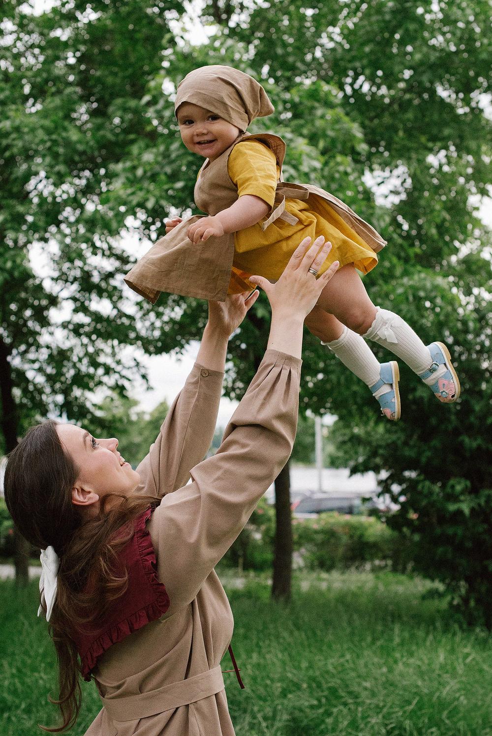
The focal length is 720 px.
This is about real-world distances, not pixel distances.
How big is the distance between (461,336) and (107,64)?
4.63m

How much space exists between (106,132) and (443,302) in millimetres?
3548

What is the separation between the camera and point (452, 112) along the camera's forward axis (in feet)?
24.8

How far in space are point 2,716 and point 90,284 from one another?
14.5 ft

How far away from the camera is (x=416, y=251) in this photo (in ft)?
23.0

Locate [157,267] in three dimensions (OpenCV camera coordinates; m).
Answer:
(-0.24, -0.27, 1.93)

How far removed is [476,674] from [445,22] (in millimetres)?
5859

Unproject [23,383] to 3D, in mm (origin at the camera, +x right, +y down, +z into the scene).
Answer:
(-2802, 192, 9125)

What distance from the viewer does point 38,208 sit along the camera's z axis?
6617 mm

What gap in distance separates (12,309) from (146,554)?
7.71 m

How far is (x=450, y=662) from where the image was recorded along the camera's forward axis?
4734 millimetres

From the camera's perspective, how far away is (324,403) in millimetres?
7828

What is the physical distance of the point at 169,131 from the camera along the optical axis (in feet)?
19.1

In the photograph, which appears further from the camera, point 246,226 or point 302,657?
point 302,657

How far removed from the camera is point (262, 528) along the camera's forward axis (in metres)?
13.1

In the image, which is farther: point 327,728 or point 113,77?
point 113,77

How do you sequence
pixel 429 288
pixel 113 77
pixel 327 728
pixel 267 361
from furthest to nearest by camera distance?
pixel 113 77
pixel 429 288
pixel 327 728
pixel 267 361

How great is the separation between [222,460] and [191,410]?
0.54 meters

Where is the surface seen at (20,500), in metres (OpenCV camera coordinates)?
(-0.51, 0.30, 1.63)

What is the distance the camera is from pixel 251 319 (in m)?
6.73

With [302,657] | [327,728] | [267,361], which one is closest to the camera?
[267,361]

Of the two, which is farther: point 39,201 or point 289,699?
point 39,201

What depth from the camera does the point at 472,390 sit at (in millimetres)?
6594
